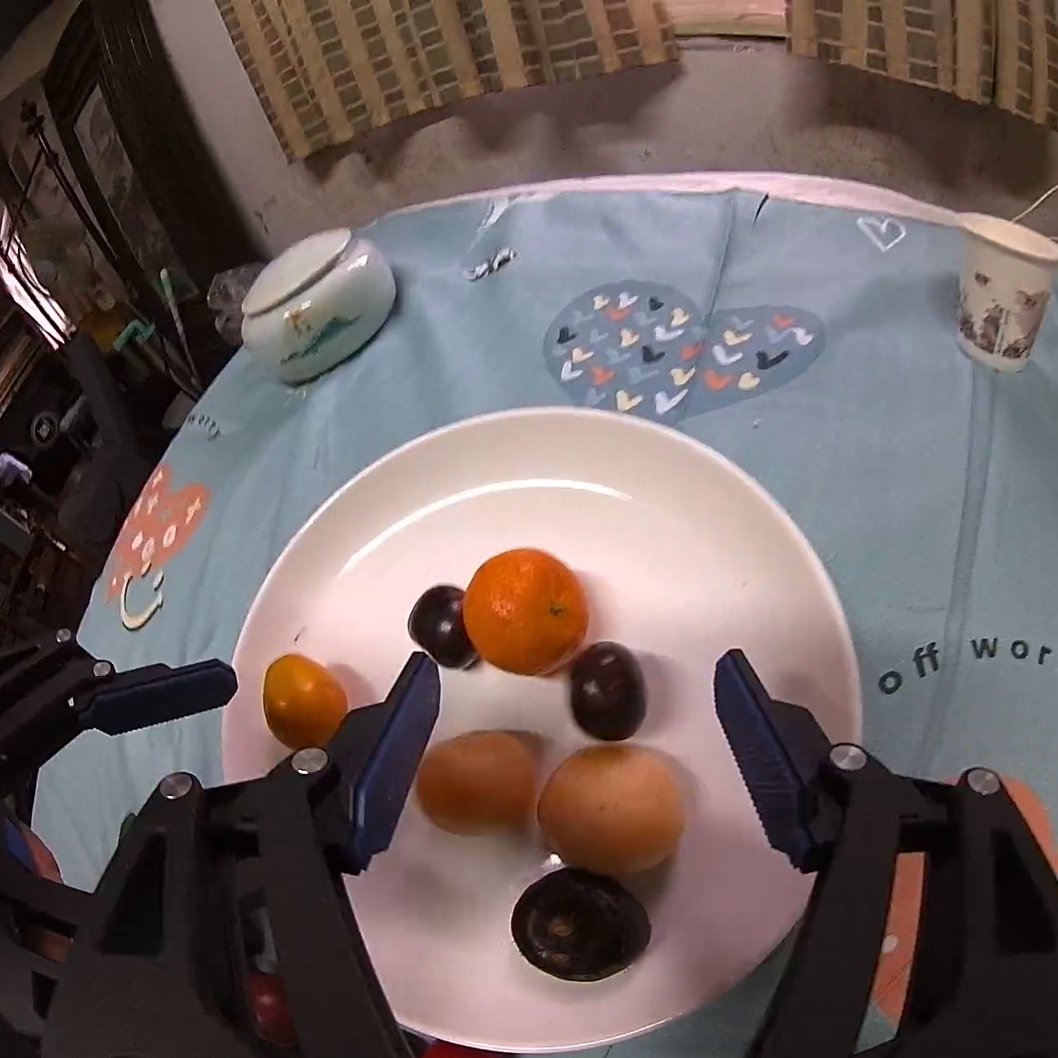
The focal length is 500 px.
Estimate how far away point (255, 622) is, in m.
0.199
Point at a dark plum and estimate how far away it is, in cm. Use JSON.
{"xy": [435, 626], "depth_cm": 17.8}
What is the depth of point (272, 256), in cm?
114.3
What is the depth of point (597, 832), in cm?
12.6
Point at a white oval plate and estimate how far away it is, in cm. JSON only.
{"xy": [688, 560], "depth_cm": 18.6}
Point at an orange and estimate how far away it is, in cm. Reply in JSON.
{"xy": [526, 604], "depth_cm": 15.9}
